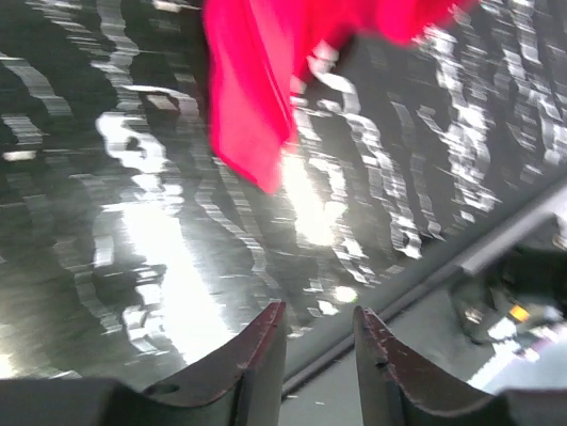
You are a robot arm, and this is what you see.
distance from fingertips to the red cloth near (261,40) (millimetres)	207
